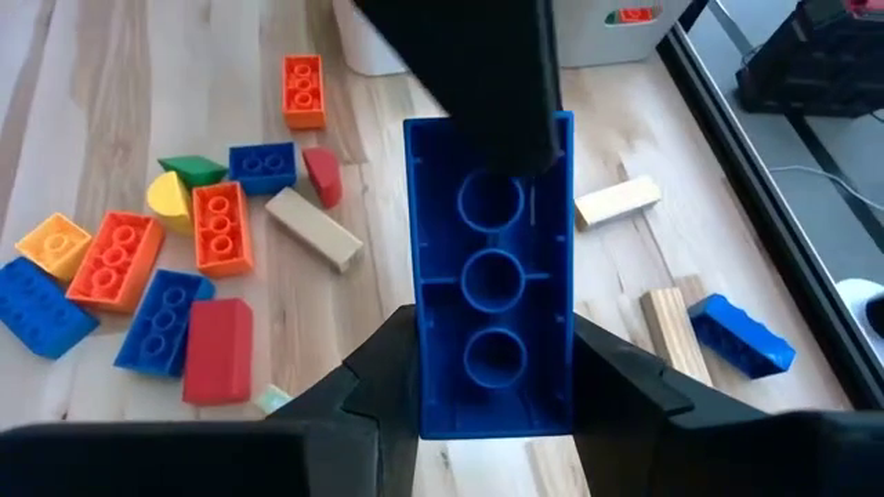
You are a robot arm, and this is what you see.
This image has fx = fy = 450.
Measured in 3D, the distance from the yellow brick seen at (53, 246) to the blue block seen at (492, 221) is 338 mm.
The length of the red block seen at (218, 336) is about 62 mm.
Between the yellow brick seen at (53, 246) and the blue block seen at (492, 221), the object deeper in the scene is the yellow brick.
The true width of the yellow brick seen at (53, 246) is 37 mm.
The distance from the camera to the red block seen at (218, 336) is 270 mm.
